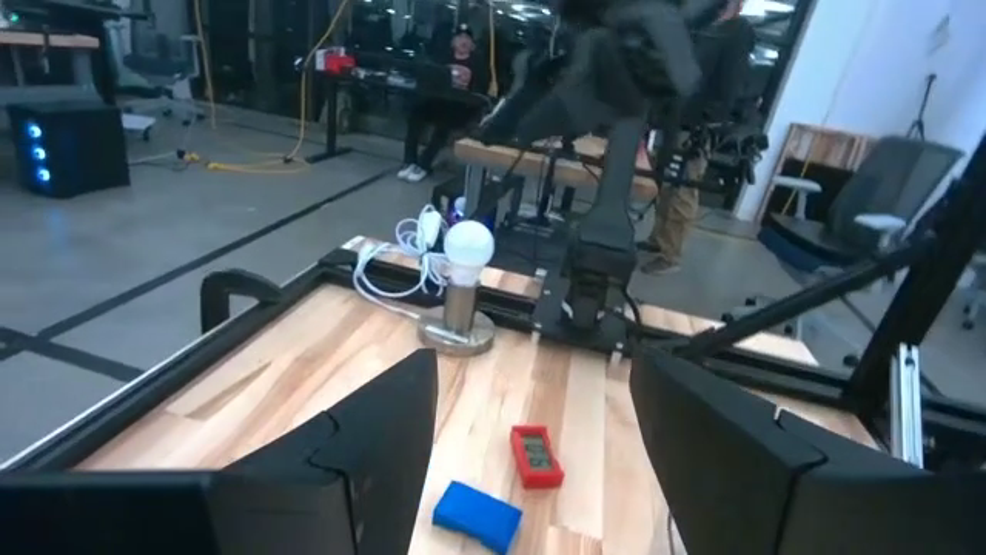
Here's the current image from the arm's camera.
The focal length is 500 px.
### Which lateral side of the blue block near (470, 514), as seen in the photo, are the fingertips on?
right

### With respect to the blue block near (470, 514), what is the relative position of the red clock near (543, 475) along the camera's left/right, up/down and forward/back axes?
right 6 centimeters, up 1 centimeter, forward 5 centimeters

